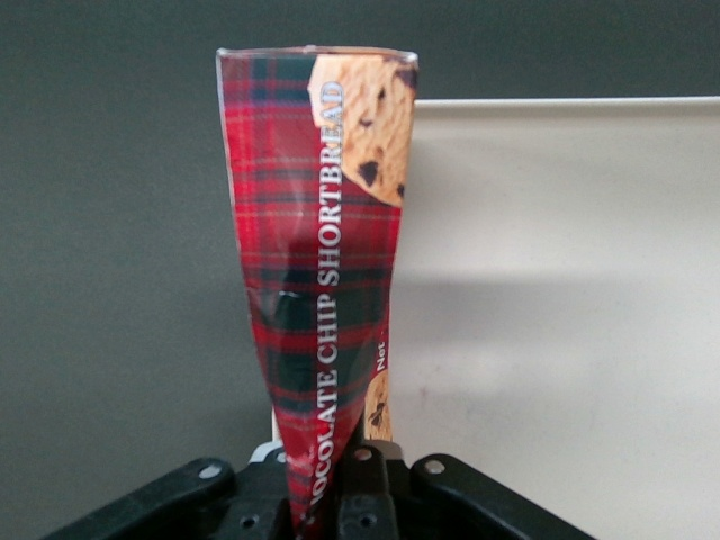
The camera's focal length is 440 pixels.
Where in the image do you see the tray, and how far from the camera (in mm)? (563, 316), 203 mm
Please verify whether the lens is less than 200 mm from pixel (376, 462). yes
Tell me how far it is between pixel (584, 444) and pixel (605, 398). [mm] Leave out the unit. 24
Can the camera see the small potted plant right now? no
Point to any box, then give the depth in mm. (321, 259), 83 mm
